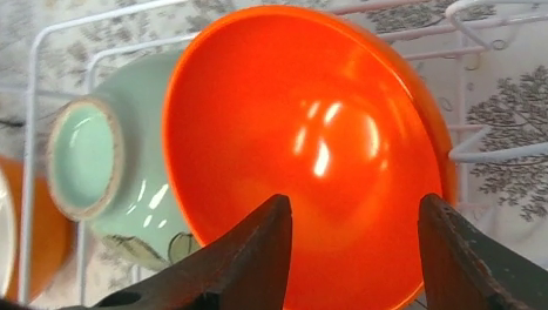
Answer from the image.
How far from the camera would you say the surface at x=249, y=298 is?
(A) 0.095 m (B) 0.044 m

(A)

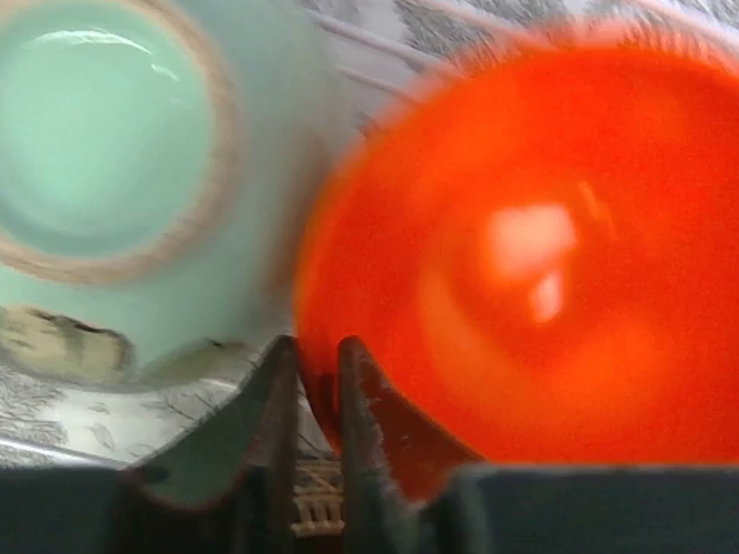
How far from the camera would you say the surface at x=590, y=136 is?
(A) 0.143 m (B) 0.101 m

(A)

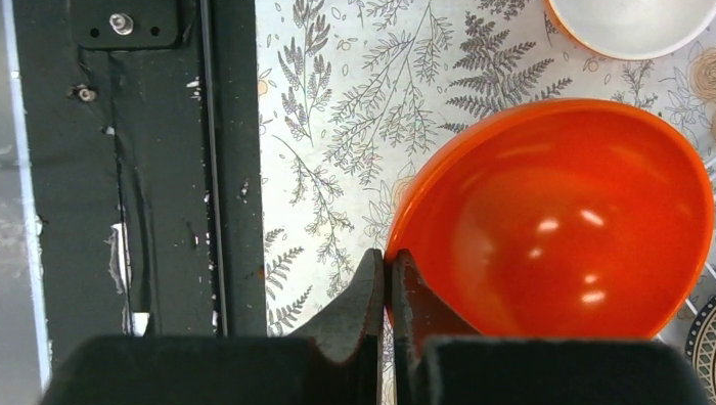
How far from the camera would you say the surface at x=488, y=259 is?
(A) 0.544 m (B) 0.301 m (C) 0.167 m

(C)

